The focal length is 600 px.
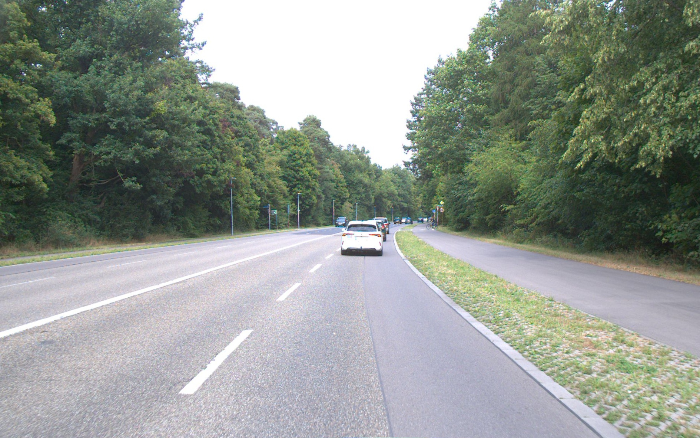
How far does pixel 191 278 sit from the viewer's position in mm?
15126

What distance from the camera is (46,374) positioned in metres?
5.72

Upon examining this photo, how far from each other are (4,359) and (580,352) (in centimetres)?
628

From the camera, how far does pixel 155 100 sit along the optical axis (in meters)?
34.6

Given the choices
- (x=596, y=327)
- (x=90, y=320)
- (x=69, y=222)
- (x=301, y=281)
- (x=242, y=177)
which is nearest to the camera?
(x=596, y=327)

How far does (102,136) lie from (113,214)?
5158 millimetres

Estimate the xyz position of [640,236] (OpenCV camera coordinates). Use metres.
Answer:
(10.28, 0.60, 21.11)

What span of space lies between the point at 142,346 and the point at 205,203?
185 ft

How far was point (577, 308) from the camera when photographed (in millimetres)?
10124

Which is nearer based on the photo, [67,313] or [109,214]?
[67,313]

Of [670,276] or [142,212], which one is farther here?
[142,212]

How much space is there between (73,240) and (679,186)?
91.4ft

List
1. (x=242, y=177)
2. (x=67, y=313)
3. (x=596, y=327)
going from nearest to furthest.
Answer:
(x=596, y=327) < (x=67, y=313) < (x=242, y=177)

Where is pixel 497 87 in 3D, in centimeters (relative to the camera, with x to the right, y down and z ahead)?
(1165, -989, 4714)

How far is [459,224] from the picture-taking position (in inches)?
2532

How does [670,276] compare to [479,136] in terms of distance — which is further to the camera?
[479,136]

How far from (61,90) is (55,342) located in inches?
1160

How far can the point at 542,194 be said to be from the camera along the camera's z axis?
29.3 meters

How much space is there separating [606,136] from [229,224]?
48.8 m

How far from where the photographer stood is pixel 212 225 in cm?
6127

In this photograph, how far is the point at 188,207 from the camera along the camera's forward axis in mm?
56047

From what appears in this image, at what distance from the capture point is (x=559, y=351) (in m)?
6.94

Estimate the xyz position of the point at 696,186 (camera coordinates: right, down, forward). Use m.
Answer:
(10.09, -0.89, 17.30)
